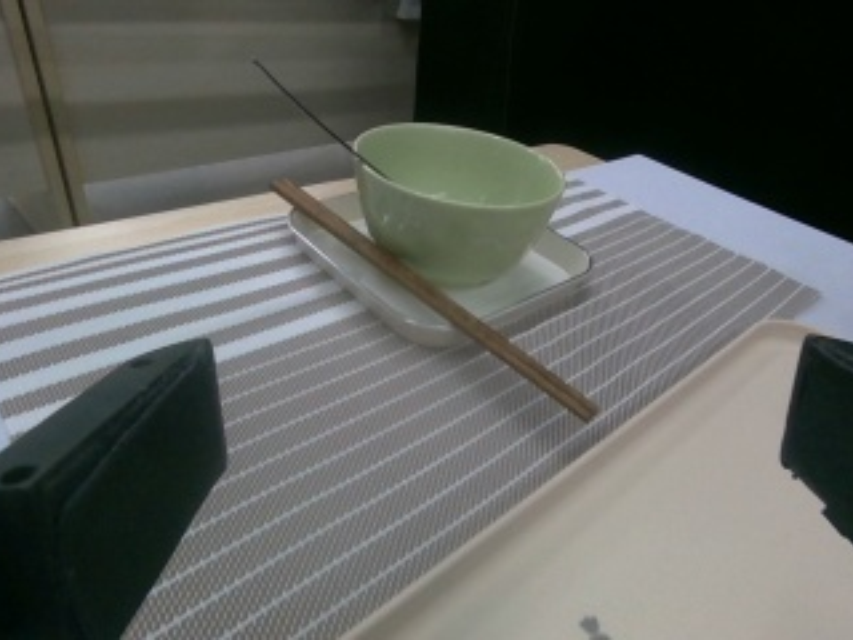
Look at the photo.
To pick up the bowl, how wide is it across? In reality, the bowl is 0.102 meters wide.
Range to the white dish at (x=550, y=260)? Looking through the camera, the white dish at (x=550, y=260) is about 0.380 meters away.
